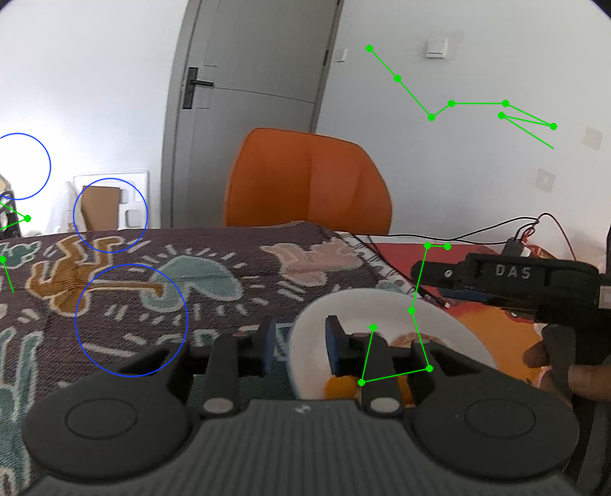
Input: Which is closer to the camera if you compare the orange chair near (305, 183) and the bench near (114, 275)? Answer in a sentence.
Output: I'd say the bench.
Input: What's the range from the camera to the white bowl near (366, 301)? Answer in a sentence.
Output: Its depth is about 0.291 m.
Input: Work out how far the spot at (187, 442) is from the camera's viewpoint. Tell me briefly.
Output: Roughly 0.045 m from the viewpoint.
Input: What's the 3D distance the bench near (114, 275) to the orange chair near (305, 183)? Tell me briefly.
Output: 0.568 m or so.
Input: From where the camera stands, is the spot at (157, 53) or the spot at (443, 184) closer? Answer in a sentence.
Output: The nearer one is the spot at (443, 184).
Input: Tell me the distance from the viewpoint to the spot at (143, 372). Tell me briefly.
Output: Looks like 0.074 m.
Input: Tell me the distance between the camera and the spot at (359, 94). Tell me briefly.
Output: 1.236 m or so.
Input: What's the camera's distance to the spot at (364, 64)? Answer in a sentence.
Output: It's about 1.164 m away.
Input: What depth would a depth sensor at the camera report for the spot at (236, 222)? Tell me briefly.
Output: 0.618 m.
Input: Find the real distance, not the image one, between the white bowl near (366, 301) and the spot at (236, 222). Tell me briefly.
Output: Just about 0.408 m.
